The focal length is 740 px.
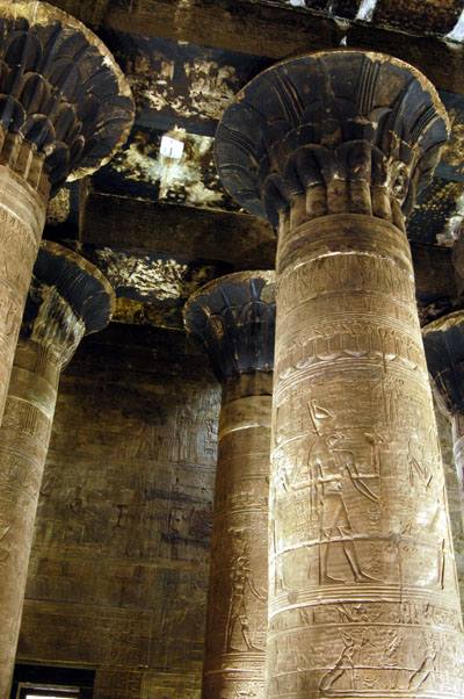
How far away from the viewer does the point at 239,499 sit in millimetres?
7457

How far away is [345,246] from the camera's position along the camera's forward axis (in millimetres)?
4742

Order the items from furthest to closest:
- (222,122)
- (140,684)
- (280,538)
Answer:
(140,684)
(222,122)
(280,538)

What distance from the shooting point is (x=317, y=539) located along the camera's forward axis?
3.62 metres

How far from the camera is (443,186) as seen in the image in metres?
8.32

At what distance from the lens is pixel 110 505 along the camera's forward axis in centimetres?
930

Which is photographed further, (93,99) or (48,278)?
(48,278)

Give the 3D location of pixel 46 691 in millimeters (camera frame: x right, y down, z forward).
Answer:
(-2399, 4430, 9547)

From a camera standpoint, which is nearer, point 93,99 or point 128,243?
point 93,99

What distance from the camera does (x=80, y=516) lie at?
9.14 meters

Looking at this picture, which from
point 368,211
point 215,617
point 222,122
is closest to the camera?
point 368,211

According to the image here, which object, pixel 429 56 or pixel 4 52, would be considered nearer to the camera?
pixel 4 52

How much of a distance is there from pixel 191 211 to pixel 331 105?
11.4 ft

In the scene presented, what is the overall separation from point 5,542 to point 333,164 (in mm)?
4305

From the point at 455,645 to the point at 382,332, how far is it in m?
1.72

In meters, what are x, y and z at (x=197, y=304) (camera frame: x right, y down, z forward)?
(-0.39, -0.51, 8.47)

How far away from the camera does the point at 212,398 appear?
410 inches

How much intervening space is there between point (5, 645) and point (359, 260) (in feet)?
14.8

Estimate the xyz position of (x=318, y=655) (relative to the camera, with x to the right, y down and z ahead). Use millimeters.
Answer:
(390, 1381, 3326)

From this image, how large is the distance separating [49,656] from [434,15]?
7.69 m

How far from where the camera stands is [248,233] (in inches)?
344

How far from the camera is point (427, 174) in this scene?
6.21 m

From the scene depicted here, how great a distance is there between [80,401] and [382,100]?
5938 mm
